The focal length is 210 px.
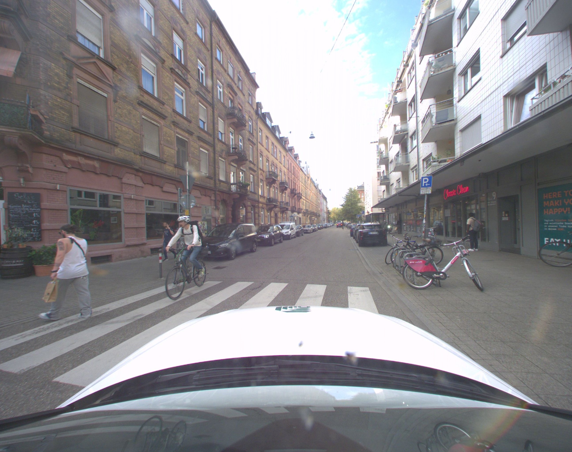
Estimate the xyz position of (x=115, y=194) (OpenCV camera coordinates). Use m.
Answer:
(-7.93, -1.38, 9.72)

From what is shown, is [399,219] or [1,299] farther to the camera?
[399,219]

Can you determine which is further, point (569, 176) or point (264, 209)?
point (264, 209)

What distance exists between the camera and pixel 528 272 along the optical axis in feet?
18.2

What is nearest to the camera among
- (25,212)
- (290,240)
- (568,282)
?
(568,282)

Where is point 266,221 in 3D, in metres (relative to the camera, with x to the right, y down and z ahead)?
(-3.25, -0.40, 28.99)

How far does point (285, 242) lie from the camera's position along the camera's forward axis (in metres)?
18.9

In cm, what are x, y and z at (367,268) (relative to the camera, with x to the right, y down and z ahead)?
(267, 149, 739)

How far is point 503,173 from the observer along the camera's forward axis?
8.52 m

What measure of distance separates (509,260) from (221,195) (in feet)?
57.7

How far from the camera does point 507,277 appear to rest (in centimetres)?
528

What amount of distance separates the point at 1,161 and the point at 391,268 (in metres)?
13.2

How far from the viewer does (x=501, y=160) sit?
7.70 m

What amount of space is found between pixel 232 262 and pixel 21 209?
714 centimetres

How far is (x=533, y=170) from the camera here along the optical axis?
713 cm

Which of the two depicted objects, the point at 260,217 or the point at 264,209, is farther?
the point at 264,209

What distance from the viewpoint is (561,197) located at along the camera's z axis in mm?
6254

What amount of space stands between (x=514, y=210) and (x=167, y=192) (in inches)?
668

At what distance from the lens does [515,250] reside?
8090 millimetres

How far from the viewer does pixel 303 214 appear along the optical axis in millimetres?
56771

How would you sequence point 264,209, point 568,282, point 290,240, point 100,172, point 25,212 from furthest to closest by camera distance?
point 264,209
point 290,240
point 100,172
point 25,212
point 568,282

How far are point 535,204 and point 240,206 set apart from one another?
19317mm

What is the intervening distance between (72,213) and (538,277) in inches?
577
